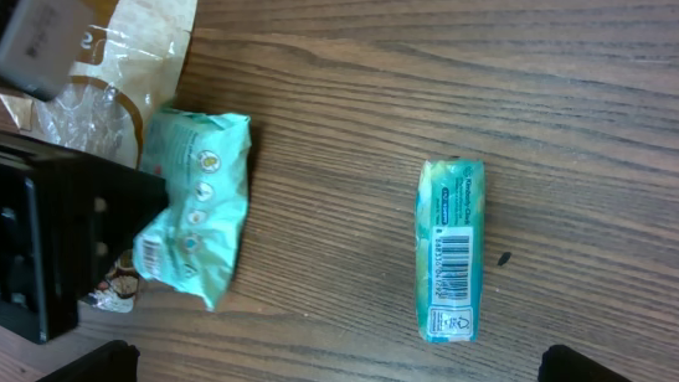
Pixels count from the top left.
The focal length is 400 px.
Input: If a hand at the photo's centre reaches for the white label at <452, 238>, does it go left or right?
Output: Right
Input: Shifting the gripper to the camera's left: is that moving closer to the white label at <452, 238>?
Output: No
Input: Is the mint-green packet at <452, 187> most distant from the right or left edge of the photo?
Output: Left
